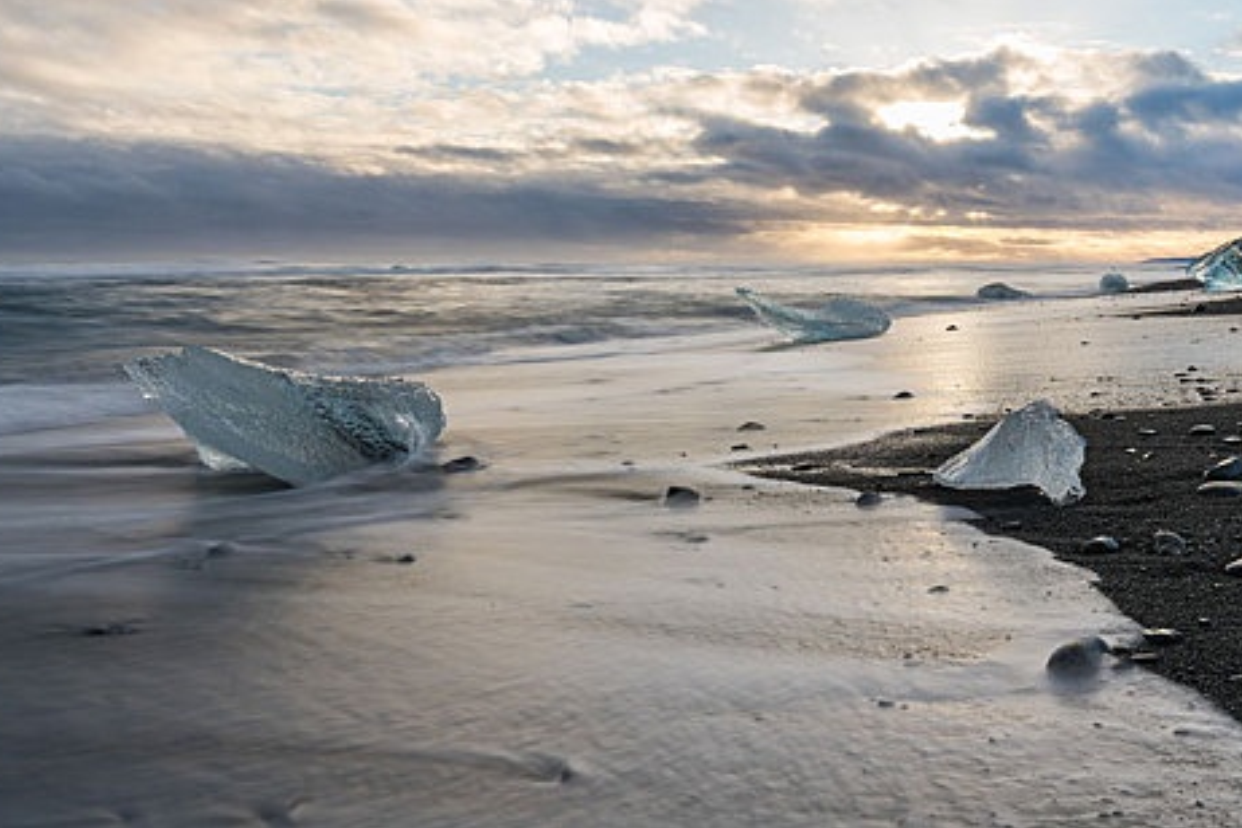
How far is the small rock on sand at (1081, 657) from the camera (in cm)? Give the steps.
Endpoints: (1045, 664), (1109, 652)
Physical size ≈ 12.6 cm
Size in the image = sqrt((1109 - 1045)^2 + (664 - 652)^2) = 65 px
Focal length ≈ 950 px
Distance = focal length * physical size / size in the image = 950 * 12.6 / 65 = 184.2 cm
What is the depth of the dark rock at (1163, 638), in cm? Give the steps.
Endpoints: (1142, 637), (1184, 637)
Physical size ≈ 8.9 cm
Size in the image = 1184 - 1142 = 42 px
Distance = focal length * physical size / size in the image = 950 * 8.9 / 42 = 201.3 cm
